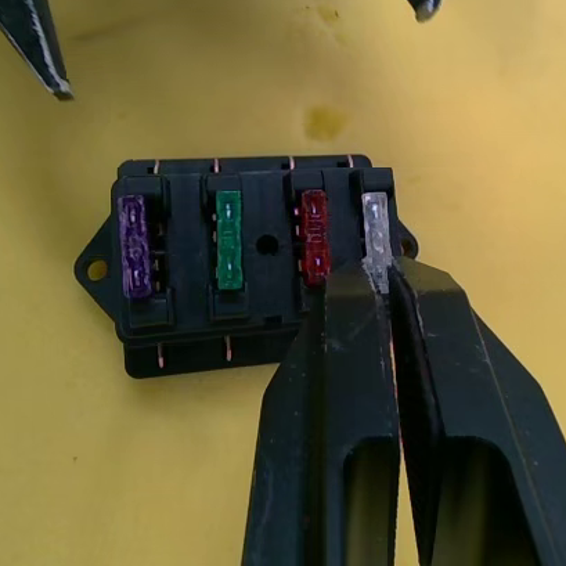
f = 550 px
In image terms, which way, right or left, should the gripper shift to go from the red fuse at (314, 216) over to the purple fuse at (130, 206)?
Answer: left
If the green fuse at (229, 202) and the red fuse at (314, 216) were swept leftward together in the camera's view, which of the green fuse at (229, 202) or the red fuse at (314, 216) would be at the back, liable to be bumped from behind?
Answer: the red fuse
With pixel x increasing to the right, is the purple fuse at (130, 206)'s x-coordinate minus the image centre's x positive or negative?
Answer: negative
